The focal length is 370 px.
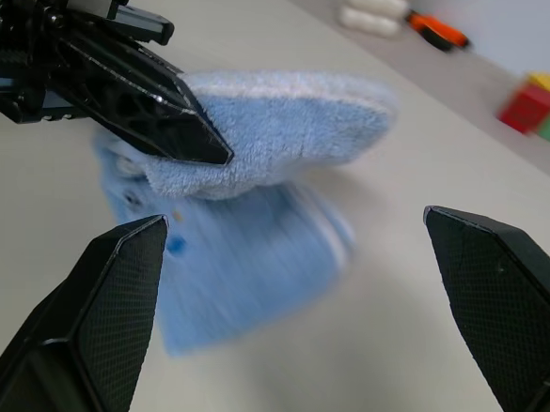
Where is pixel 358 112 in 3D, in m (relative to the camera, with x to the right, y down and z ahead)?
(0.028, -0.032, 0.126)

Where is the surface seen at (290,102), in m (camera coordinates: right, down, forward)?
(0.005, -0.035, 0.124)

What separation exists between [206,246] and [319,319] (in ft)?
0.25

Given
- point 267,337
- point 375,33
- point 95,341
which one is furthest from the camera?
point 375,33

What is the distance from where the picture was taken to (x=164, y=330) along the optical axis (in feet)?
0.61

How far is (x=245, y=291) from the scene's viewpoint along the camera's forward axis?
0.20 meters

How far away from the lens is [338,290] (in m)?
0.23

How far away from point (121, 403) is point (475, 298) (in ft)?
0.24

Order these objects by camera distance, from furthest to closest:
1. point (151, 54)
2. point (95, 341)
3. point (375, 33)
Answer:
point (375, 33)
point (151, 54)
point (95, 341)

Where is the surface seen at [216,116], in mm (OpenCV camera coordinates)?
(-19, -30, 123)

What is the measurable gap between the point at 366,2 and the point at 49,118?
468 mm

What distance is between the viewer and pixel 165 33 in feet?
0.55

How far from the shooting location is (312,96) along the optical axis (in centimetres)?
12.4

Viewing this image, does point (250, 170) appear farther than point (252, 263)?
No

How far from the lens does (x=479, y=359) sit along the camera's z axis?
7.8 centimetres

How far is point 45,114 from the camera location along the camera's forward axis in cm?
13.9

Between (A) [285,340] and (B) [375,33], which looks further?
(B) [375,33]

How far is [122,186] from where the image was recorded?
23.3 cm

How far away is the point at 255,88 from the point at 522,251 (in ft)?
0.29

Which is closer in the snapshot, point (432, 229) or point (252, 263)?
point (432, 229)

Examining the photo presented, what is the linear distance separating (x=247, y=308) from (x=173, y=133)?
0.371 feet

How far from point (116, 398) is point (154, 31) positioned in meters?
0.15

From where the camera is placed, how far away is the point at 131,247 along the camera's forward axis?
2.98 inches
